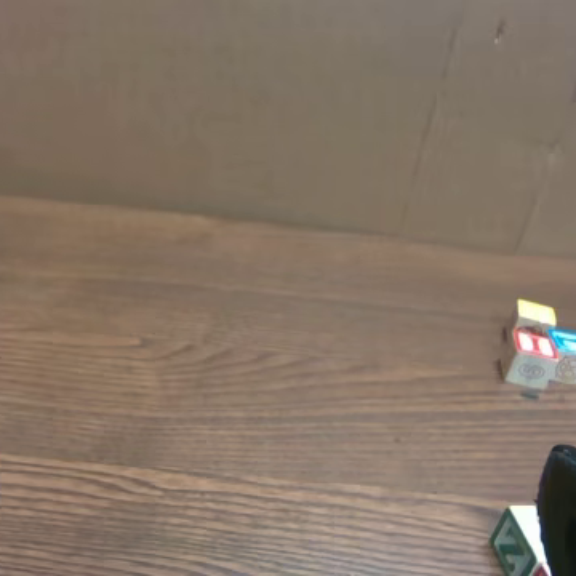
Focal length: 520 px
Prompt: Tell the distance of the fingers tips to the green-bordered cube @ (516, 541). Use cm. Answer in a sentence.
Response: The separation between the fingertips and the green-bordered cube @ (516, 541) measures 23.3 centimetres.

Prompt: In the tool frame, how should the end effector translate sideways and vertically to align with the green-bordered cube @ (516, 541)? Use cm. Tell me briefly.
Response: Move the gripper 13.1 centimetres right and 15.9 centimetres down.

